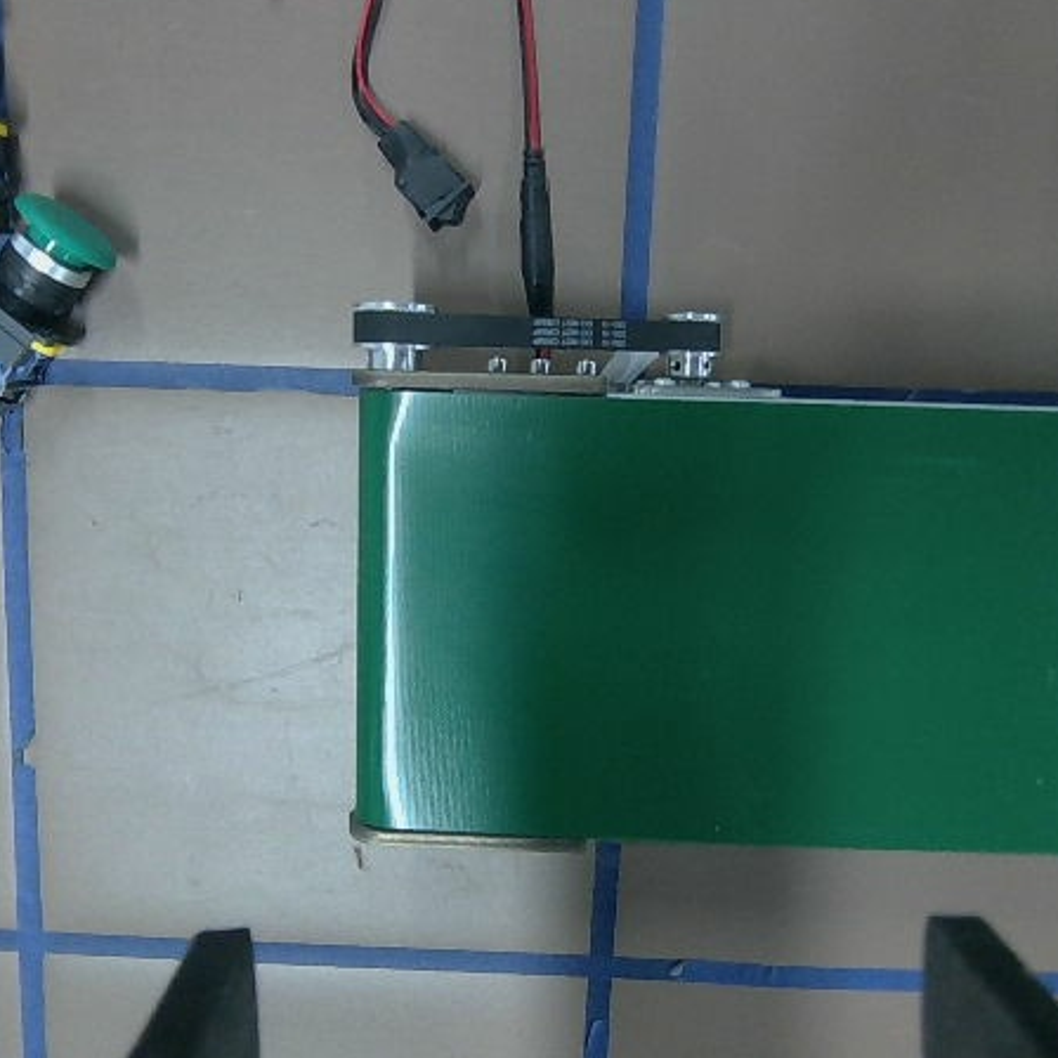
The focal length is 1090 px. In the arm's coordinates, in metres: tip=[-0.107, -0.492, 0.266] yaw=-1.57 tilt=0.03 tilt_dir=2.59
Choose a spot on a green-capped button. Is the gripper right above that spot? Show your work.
Green-capped button: at (60, 232)
Spot straight below the gripper: (545, 644)
Gap right in the image ≈ -0.169 m
Gap up in the image ≈ 0.142 m
Image right, in the arm's axes = (cos(yaw), sin(yaw)) = (cos(-1.57), sin(-1.57)) = (0.001, -1.000)
Image up, in the arm's axes = (-sin(yaw), cos(yaw)) = (1.000, 0.001)
Move = gap right × image right + gap up × image up = -0.169 × (0.001, -1.000) + 0.142 × (1.000, 0.001) = (0.142, 0.169) m
New position = tip + move = (-0.107, -0.492) + (0.142, 0.169) = (0.035, -0.323) m
Length of the move = √(0.142² + 0.169²) = 0.221 m
Lined up (within 0.02 m)? 0.221 ≥ 0.02, so no
